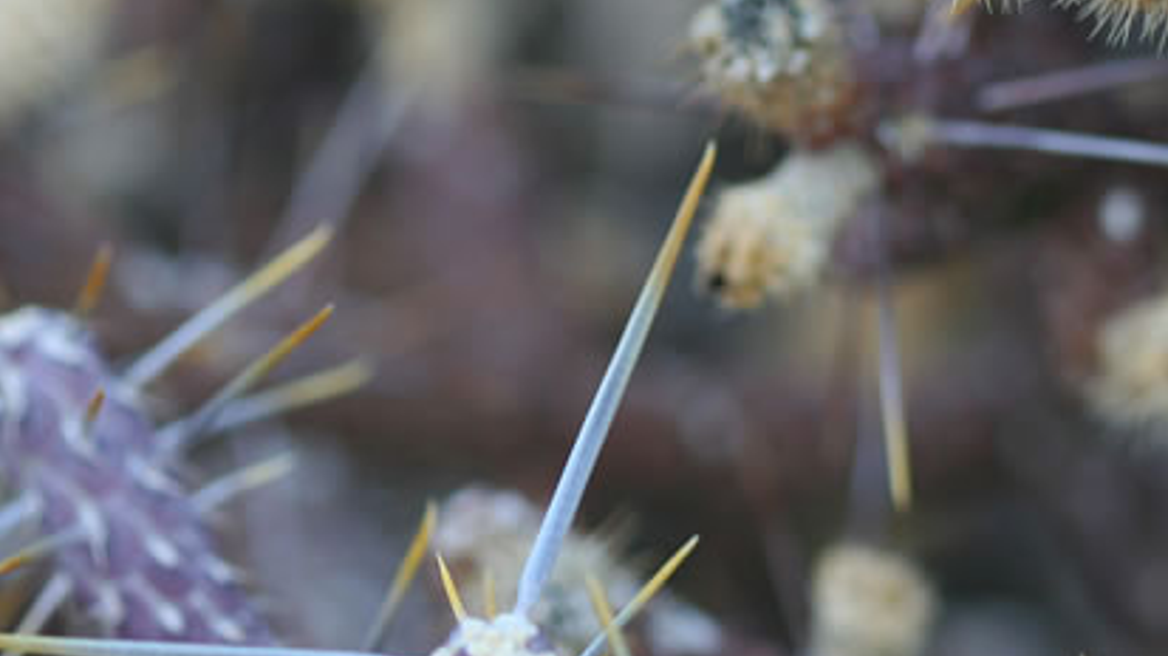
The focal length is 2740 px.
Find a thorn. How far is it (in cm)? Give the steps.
Location: (609, 397)
Edge pixels: (518, 612), (711, 142)
Size in pixels = sqrt((711 - 518)**2 + (612 - 142)**2) = 508 px
Real size ~ 4.3 cm
Depth = focal length * real size / size in pixels = 2740 * 4.3 / 508 = 23.2 cm
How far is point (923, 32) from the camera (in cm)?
28.3
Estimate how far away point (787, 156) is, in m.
0.289
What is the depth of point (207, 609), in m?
0.266
